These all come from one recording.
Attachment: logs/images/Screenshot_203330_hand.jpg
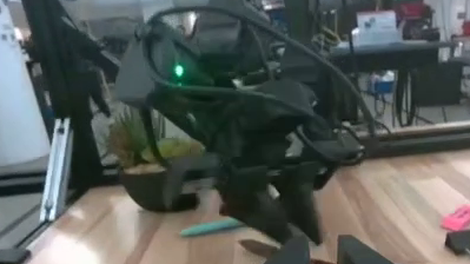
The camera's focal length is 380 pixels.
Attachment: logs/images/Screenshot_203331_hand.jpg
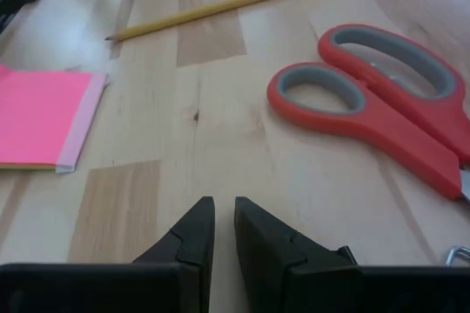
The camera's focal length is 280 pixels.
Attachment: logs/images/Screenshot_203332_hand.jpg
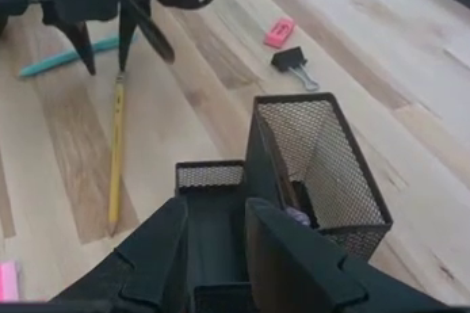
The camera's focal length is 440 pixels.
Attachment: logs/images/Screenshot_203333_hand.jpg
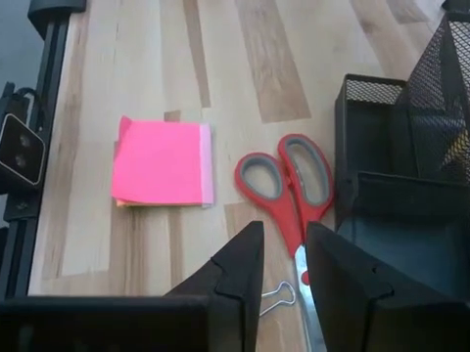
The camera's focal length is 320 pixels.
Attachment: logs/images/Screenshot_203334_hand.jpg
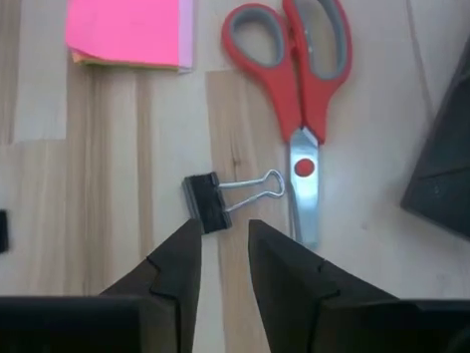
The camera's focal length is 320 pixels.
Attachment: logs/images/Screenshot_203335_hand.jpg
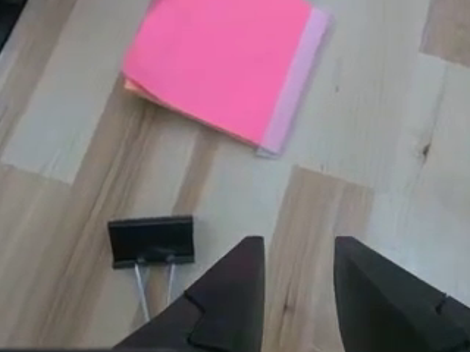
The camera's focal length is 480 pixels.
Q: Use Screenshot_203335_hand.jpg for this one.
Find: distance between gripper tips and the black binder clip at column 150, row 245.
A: 3.8 in.
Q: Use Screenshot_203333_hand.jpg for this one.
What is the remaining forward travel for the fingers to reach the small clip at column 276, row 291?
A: 3.3 in.
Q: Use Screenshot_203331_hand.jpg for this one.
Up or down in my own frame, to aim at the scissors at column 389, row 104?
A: Up.
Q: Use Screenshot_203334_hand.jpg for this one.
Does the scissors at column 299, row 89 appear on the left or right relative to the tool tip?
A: Right.
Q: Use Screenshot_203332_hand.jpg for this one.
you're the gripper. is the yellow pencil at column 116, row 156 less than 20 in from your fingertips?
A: Yes.
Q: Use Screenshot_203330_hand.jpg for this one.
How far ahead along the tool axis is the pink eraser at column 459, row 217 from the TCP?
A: 10.1 in.
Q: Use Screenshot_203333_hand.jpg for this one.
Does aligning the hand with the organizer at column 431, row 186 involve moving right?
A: Yes.
